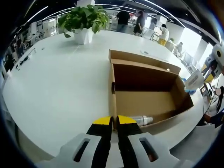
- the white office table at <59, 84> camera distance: 9 in
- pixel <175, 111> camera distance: 8 in
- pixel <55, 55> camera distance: 13 in
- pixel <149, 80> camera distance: 9 in
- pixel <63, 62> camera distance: 12 in
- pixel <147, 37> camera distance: 82 in
